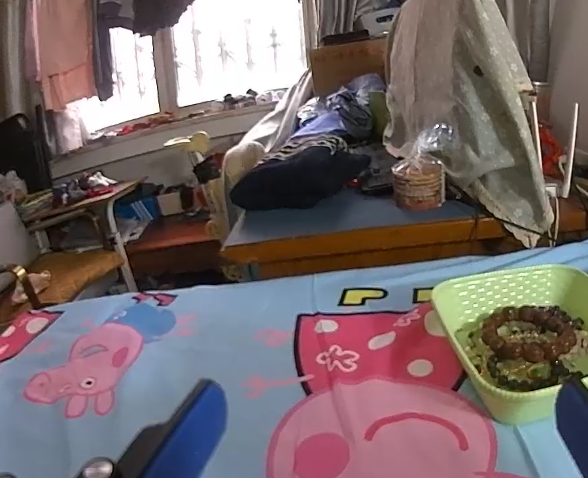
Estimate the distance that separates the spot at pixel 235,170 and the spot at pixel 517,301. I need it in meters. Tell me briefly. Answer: Best guess: 1.02 m.
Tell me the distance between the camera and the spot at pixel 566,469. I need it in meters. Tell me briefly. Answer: Roughly 0.19 m.
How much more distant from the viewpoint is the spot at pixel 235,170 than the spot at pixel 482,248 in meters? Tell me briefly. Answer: It's 0.71 m deeper.
